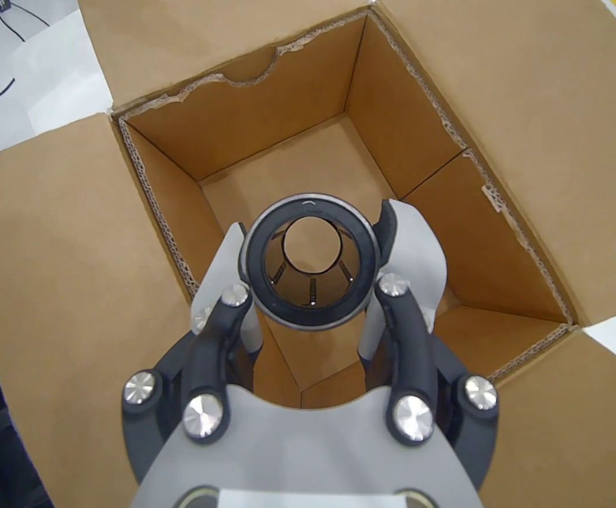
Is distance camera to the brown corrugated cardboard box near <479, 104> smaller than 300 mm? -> yes
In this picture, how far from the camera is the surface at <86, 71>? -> about 36.7 cm
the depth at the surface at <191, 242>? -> about 23.1 cm
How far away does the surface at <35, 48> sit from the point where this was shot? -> about 37.2 cm
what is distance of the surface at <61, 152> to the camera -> about 18.9 cm
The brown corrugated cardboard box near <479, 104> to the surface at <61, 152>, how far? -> about 30.6 cm
